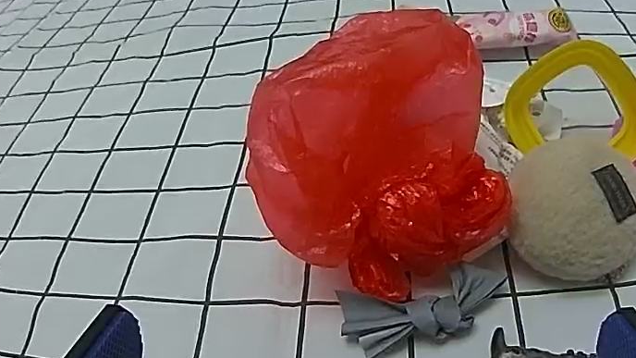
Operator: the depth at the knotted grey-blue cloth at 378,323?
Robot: 0.219 m
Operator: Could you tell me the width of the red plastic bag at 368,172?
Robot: 0.099 m
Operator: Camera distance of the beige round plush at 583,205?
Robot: 0.219 m
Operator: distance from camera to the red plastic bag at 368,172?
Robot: 0.211 m
